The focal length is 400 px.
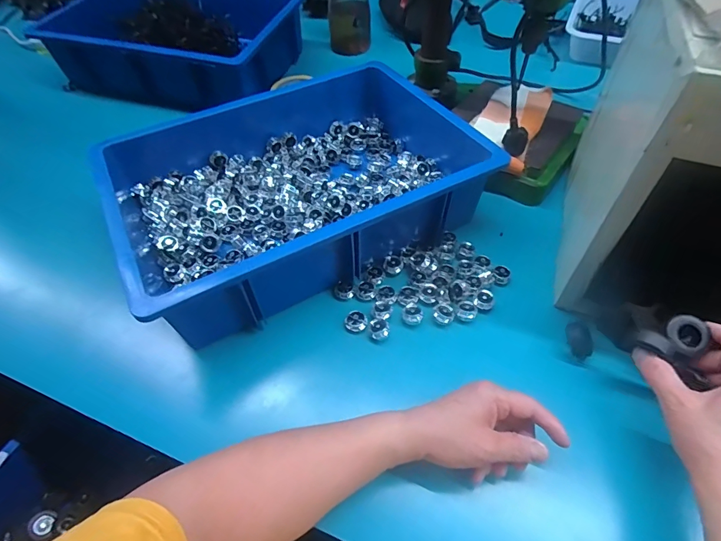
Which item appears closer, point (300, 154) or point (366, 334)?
point (366, 334)

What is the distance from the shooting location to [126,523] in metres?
0.262

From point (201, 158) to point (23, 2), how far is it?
1.445 metres

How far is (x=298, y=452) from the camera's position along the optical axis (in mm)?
319

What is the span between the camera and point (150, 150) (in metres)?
0.557

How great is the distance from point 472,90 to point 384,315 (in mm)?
485

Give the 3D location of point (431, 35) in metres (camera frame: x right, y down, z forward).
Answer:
(0.113, -0.376, 0.635)

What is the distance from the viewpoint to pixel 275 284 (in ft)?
1.392

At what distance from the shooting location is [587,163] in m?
0.586

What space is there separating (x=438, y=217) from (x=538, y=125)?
254mm

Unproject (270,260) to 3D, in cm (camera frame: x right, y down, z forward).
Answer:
(-8.8, -1.0, 38.8)

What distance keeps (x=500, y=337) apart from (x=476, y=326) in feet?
0.096

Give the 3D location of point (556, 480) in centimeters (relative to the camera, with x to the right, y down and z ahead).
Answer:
(18.6, 19.9, 37.9)

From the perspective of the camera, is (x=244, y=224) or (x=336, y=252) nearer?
(x=336, y=252)

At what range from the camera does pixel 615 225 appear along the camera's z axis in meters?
0.363

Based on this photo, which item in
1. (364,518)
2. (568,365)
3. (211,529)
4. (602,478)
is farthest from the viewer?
(568,365)

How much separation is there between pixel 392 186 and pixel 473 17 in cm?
67.9

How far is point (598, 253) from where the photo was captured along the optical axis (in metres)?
0.393

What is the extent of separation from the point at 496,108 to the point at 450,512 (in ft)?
1.882

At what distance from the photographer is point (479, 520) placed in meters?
0.341

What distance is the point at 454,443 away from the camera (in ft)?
1.064

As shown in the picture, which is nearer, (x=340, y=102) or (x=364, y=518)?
(x=364, y=518)

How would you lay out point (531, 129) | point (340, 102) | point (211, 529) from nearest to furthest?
point (211, 529), point (531, 129), point (340, 102)
